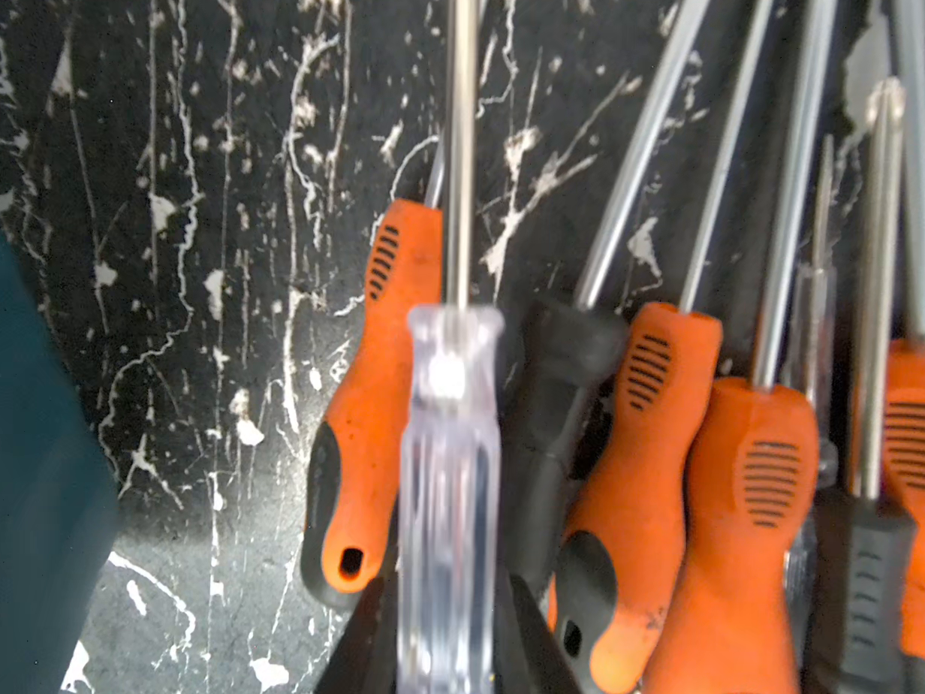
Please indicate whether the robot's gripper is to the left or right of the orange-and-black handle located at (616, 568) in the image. left
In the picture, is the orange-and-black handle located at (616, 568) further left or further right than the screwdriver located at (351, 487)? right
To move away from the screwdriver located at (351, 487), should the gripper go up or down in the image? down
